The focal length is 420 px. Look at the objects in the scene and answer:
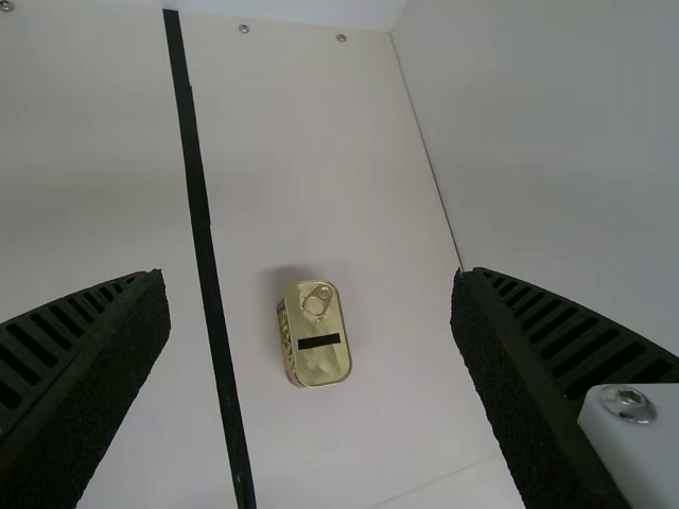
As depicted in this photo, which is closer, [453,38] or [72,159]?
[72,159]

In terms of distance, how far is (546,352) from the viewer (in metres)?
0.080

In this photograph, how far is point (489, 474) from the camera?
1.503 ft

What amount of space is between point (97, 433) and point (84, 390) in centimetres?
1.0

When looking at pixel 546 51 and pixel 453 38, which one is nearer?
pixel 546 51

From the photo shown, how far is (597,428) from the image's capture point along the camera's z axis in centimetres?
6.0

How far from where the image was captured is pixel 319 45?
0.581 m

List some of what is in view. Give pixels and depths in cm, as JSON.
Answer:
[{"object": "SPAM tin", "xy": [315, 360], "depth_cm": 39.0}]

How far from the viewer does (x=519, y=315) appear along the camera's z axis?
3.64 inches

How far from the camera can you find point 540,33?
15.66 inches

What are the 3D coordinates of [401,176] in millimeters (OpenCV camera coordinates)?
(81, -102, 552)

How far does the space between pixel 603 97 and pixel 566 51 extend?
0.198 ft

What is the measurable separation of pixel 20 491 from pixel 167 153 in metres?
0.443

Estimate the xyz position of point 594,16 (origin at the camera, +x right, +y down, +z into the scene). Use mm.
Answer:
(215, -201, 348)

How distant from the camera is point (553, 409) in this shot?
0.066 metres

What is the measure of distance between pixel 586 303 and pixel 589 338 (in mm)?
360

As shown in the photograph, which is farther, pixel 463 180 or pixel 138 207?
pixel 463 180

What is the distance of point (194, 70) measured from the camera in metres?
0.499
